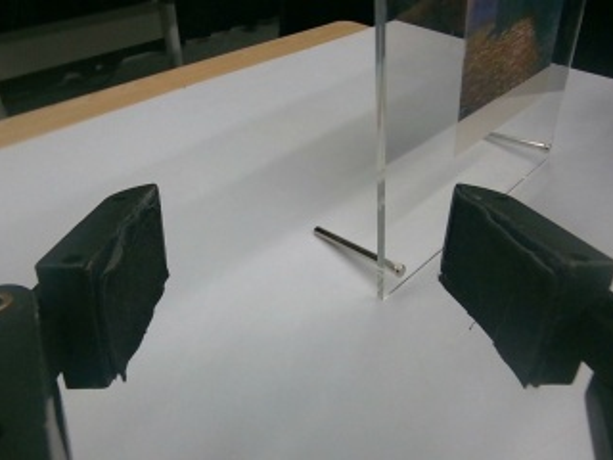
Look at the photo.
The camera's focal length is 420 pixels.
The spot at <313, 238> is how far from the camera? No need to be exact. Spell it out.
eleven inches
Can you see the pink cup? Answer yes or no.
no
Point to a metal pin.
<359, 252>
